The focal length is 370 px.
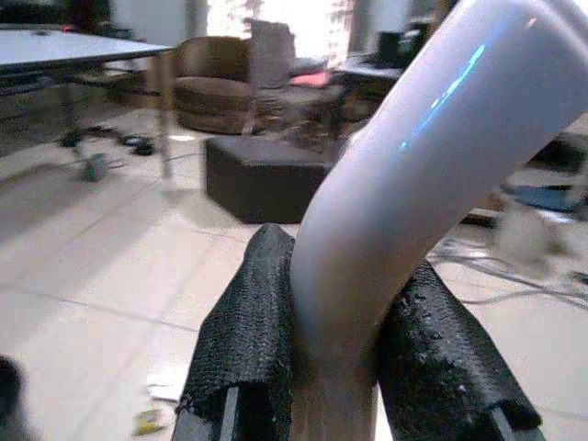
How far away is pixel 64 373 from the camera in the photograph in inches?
35.26

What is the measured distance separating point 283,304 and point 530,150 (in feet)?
0.167

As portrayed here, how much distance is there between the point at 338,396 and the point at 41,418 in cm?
100.9

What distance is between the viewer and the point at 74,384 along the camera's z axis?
87.7 centimetres

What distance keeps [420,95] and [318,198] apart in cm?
2.4

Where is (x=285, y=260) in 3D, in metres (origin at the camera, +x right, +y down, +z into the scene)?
(-0.002, 0.008, 0.074)

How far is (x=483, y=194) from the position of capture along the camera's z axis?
6.1cm

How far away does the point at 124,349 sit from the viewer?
0.964 meters

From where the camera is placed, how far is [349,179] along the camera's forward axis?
0.063m

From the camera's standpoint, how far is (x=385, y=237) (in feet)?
0.197

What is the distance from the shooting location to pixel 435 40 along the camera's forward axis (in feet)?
0.211

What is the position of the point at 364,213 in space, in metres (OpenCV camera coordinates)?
(0.011, -0.001, 0.060)

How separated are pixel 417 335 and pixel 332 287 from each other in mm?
16

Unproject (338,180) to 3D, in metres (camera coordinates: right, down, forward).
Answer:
(0.008, -0.006, 0.065)

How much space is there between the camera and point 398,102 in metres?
0.062

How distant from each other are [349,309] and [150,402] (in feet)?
3.129

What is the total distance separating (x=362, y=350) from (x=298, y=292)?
0.054 ft

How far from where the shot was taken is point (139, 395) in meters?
0.868

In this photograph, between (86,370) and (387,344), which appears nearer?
(387,344)

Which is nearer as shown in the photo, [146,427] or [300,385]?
[300,385]

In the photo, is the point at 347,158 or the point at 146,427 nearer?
the point at 347,158
